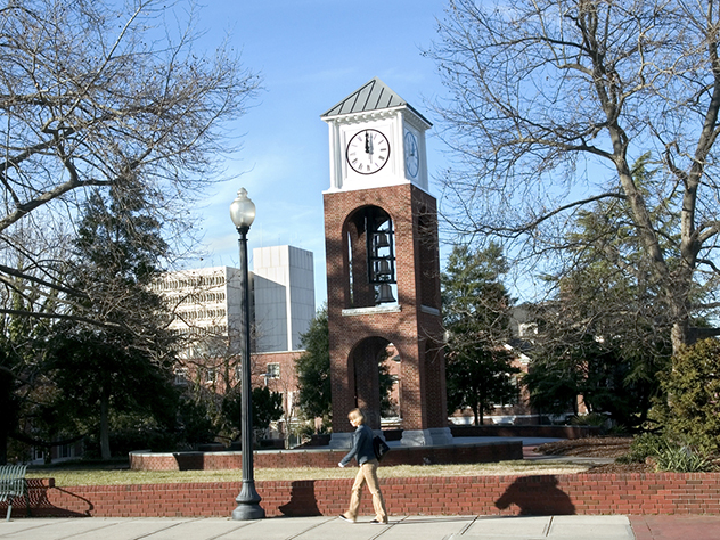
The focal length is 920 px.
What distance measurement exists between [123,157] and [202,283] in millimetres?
5835

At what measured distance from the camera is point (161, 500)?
1470cm

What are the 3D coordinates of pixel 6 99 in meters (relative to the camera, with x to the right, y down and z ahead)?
(-6.66, -3.21, 17.14)

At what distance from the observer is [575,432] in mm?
41043

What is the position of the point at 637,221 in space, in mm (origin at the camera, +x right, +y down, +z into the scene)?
(5459, -953, 18159)

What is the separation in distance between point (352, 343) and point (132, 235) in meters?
14.6

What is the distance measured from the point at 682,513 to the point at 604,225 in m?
7.77

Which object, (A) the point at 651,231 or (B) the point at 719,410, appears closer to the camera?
(B) the point at 719,410

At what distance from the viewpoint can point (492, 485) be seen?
43.8 feet

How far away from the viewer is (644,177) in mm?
21150

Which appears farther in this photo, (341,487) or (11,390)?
(11,390)

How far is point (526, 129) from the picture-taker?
19.1 m

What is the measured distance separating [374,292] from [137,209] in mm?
16945

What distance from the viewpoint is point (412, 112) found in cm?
3336

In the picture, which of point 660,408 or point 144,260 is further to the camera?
point 144,260

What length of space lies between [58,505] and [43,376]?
2742cm

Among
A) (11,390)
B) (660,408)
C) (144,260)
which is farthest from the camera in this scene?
(11,390)

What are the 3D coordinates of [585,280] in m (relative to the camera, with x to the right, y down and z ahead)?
(4.67, 0.22, 19.13)

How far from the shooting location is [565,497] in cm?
1296

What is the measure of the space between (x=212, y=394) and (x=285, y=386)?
26790mm

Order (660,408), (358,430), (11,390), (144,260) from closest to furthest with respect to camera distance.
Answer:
(358,430) < (660,408) < (144,260) < (11,390)

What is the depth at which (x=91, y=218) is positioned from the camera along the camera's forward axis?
19.6 m

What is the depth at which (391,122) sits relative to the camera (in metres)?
33.1
